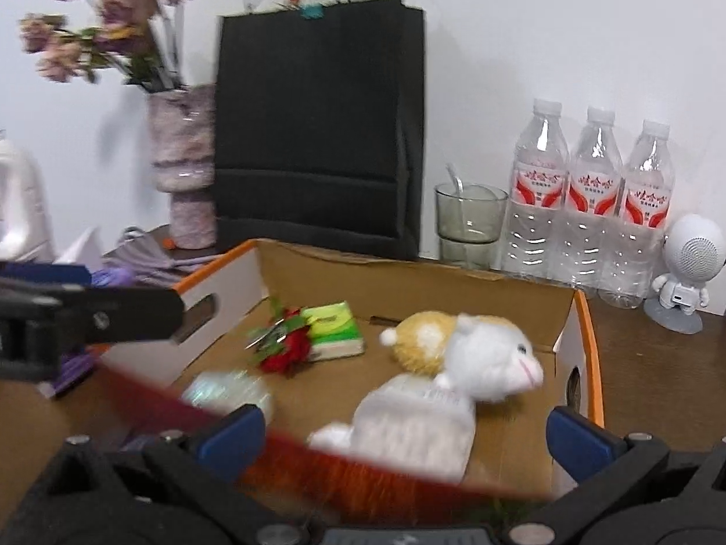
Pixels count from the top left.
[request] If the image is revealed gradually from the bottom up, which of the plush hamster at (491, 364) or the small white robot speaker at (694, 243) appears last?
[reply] The small white robot speaker
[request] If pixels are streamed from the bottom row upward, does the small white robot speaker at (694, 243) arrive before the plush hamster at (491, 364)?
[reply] No
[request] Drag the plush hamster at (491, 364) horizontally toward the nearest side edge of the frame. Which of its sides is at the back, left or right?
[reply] Left
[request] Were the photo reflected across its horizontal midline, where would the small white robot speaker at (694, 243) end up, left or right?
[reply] Right
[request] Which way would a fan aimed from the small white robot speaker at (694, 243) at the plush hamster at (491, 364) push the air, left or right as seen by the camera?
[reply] Left
